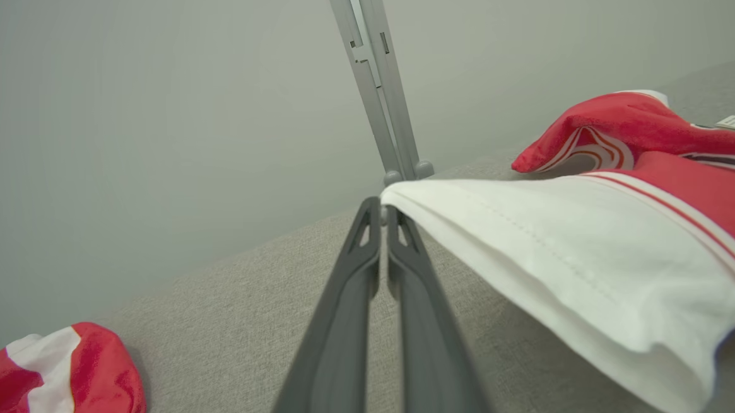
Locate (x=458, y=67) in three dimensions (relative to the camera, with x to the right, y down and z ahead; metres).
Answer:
(0.172, -0.264, 0.564)

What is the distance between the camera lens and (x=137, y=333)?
27.9 cm

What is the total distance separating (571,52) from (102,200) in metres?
0.948

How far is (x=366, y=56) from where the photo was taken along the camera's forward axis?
530 mm

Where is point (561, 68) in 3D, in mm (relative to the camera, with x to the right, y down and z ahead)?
(401, -286, 606)

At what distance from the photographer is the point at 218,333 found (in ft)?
0.803

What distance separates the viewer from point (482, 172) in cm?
33.4

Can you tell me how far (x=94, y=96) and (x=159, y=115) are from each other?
95 millimetres

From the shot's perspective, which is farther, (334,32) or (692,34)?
(692,34)

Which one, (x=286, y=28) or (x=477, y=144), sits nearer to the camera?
(x=286, y=28)

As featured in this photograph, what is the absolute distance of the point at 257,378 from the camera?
0.200 metres

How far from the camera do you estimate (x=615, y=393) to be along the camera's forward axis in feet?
0.448

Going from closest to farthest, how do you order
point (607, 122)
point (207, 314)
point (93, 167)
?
point (607, 122)
point (207, 314)
point (93, 167)

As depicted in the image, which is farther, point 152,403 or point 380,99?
point 380,99

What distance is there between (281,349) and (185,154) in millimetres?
468

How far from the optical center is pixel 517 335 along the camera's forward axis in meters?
0.170

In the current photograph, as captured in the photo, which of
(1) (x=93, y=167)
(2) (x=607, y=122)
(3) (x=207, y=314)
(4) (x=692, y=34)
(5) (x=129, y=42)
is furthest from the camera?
(4) (x=692, y=34)

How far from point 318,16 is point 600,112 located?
0.444m

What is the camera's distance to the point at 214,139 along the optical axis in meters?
0.546

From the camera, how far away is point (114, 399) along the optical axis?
8.20 inches

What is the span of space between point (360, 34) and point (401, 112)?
156mm

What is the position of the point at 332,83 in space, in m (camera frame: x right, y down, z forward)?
(-0.061, -0.221, 0.542)

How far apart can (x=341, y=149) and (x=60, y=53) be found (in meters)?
0.457
